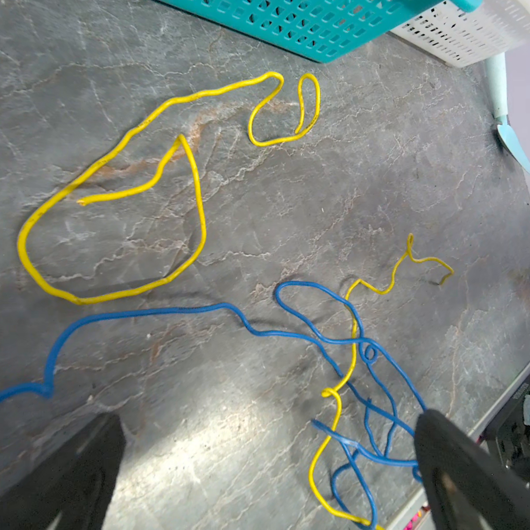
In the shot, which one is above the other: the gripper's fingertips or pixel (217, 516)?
The gripper's fingertips.
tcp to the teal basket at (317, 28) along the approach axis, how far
19 cm.
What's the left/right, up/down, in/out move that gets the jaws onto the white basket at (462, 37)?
Right: 23 cm, up: 15 cm, forward: 34 cm.
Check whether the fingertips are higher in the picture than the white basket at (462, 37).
No.
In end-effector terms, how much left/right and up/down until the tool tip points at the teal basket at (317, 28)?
Right: 4 cm, up: 13 cm.
